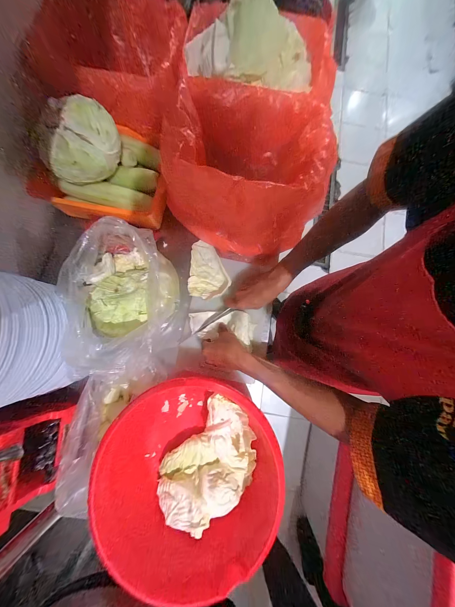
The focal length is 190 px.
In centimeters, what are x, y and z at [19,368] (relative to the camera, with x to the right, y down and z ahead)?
(-30.5, 9.6, 28.5)

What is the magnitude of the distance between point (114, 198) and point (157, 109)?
220 millimetres

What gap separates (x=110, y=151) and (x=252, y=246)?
1.165 ft

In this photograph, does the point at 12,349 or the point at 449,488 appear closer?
the point at 449,488

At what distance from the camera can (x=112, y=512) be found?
338 mm

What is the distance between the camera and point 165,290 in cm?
43.6

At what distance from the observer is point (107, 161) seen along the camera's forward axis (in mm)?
394

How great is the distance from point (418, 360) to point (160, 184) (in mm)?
599

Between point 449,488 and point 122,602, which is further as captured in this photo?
point 122,602

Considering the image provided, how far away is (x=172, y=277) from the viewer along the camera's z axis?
1.521 feet

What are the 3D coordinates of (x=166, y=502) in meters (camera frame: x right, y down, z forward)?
(-0.116, 0.382, 0.371)

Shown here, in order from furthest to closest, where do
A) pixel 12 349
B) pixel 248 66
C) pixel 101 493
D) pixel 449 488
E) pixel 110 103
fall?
pixel 110 103, pixel 248 66, pixel 101 493, pixel 12 349, pixel 449 488

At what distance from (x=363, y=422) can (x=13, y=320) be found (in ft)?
1.680

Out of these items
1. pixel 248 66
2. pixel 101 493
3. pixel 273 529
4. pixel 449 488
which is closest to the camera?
pixel 449 488

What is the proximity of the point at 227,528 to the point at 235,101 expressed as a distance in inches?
32.20

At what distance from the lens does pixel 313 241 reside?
1.233ft

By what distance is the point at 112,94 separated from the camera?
0.420 meters

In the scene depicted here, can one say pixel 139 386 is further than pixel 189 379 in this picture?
Yes

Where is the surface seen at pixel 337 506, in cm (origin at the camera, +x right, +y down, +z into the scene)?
(45.9, 84.8, 81.0)

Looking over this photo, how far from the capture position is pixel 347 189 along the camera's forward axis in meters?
2.040

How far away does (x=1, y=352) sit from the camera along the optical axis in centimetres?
27.0

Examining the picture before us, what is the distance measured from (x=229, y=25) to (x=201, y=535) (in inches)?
37.20

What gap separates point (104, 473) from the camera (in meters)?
0.359
